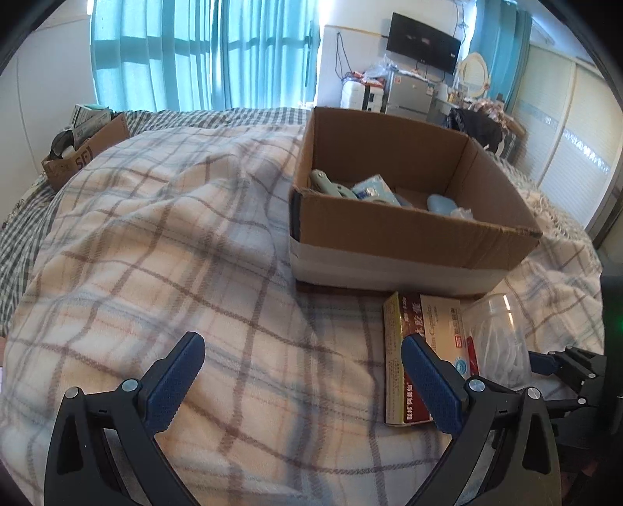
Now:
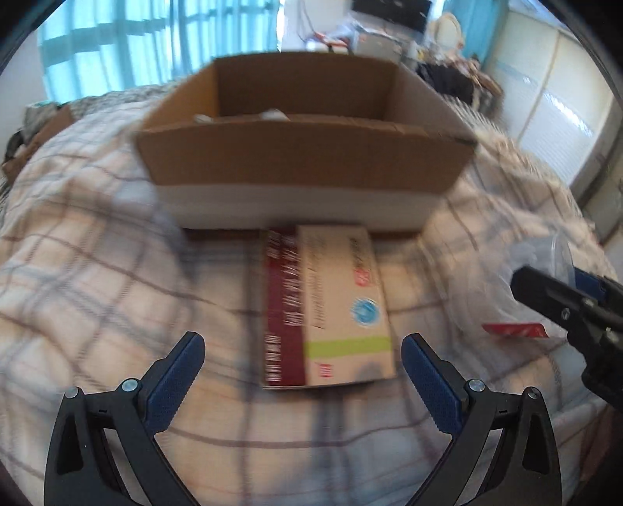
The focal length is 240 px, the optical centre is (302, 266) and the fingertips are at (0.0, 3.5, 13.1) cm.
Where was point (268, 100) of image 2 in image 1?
[356, 160]
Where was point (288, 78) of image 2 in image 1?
[376, 142]
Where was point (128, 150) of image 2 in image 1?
[224, 185]
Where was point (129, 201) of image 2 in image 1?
[246, 246]
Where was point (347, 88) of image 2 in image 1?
[424, 156]
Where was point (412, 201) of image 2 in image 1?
[490, 275]
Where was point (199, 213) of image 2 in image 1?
[325, 272]
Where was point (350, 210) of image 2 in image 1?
[445, 281]
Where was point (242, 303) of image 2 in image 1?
[365, 354]
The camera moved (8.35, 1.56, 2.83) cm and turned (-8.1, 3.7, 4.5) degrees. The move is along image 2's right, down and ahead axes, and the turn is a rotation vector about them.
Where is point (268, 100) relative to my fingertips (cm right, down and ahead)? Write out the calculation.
Same point in image 1: (356, 160)
Lens distortion: too large to triangulate
Depth by eye ≈ 23.7 cm
Right of the camera ≈ -4.1 cm
Down from the camera ≈ -20.0 cm
Offset = (right, down, depth) - fingertips = (-4.1, -20.0, 23.7) - (0.0, 3.5, 13.1) = (-4.1, -23.5, 10.6) cm
Between the fingers? no
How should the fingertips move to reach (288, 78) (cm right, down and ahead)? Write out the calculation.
Same point in image 1: (376, 142)
Lens distortion: too large to triangulate
Depth by eye ≈ 21.3 cm
Right of the camera ≈ -1.5 cm
Down from the camera ≈ -21.6 cm
Offset = (right, down, depth) - fingertips = (-1.5, -21.6, 21.3) - (0.0, 3.5, 13.1) = (-1.5, -25.1, 8.2) cm
Between the fingers? no
